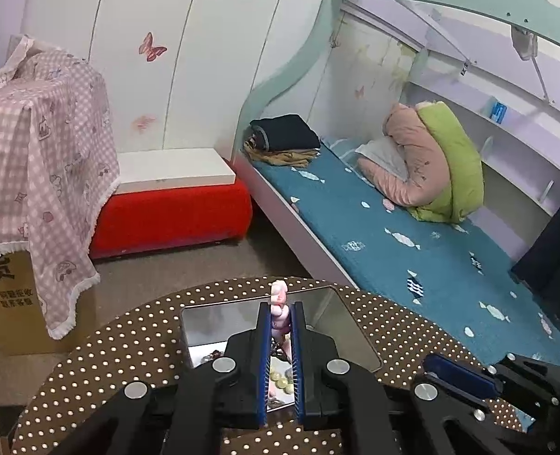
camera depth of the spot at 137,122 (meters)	1.147
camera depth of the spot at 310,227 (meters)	1.028
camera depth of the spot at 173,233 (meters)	1.198
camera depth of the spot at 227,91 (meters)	1.284
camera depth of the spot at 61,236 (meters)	0.493
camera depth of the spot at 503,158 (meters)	1.248
